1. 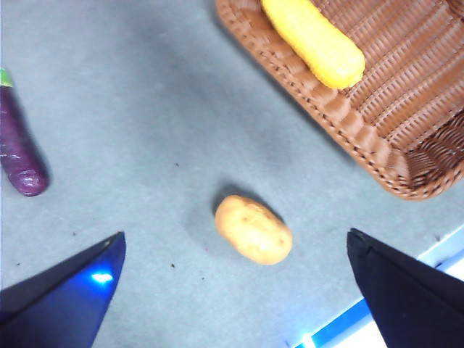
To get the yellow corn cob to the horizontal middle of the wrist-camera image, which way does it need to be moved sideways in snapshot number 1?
left

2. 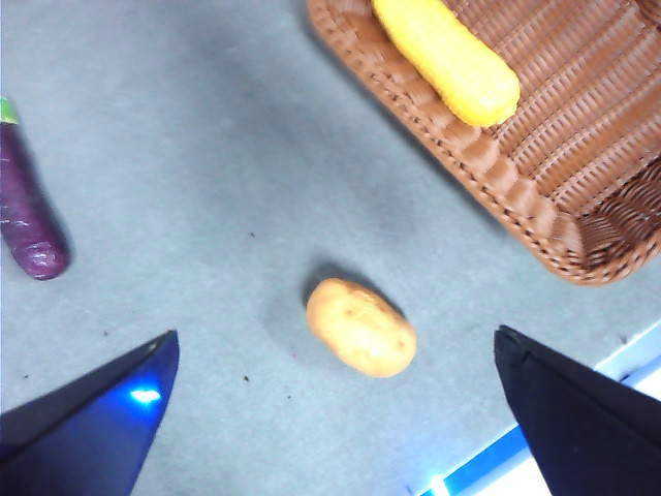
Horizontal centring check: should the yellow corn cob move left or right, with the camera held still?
left

